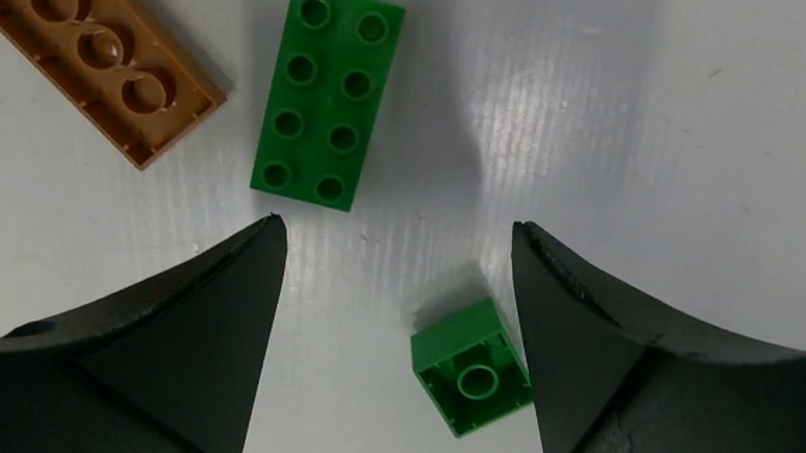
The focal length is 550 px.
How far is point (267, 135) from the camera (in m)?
0.162
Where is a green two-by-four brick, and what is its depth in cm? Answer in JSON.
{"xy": [327, 92], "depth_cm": 16.1}
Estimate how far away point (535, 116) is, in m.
0.174
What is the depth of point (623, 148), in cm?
17.9
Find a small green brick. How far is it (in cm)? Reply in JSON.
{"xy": [471, 367], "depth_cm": 17.5}
